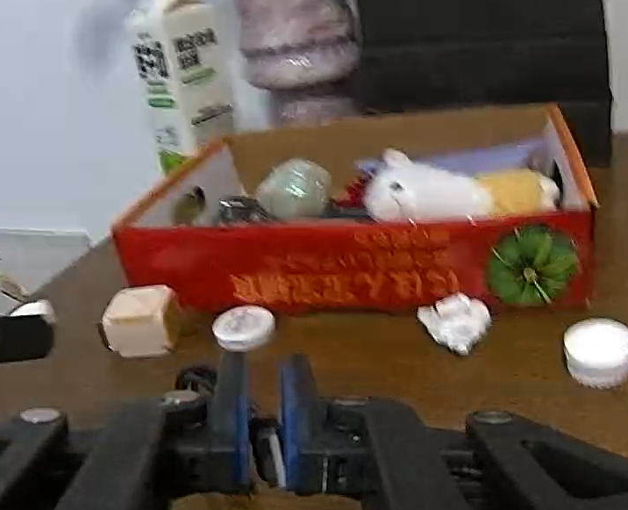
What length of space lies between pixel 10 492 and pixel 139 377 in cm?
34.4

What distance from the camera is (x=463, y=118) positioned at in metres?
0.565

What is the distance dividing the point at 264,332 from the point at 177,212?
0.165 meters

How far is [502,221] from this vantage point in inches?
14.41

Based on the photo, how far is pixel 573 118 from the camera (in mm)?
581

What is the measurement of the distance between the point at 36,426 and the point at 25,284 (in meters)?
1.245

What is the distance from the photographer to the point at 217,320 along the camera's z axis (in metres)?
0.430

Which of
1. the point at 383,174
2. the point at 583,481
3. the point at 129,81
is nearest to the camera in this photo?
the point at 583,481

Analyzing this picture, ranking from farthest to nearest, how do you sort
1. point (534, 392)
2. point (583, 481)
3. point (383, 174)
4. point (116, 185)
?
point (116, 185)
point (383, 174)
point (534, 392)
point (583, 481)

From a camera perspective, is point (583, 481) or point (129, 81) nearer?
point (583, 481)

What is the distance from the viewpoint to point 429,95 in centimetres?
63.2

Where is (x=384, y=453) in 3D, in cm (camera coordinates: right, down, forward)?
(1.0, 2.6, 8.3)

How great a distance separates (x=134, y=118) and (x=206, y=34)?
327 mm

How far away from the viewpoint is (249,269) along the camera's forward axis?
0.427 metres

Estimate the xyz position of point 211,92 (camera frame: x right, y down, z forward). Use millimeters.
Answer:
(-105, -168, 658)

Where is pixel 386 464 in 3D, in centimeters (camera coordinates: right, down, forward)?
(0.9, 2.7, 8.0)

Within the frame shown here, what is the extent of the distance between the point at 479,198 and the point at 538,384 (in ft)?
0.375

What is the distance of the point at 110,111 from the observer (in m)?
0.933

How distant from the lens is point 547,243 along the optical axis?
1.201 feet

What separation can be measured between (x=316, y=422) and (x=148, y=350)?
33.8 cm

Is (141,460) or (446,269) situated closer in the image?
(141,460)

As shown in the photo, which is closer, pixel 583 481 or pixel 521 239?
pixel 583 481

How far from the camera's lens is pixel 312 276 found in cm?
41.7
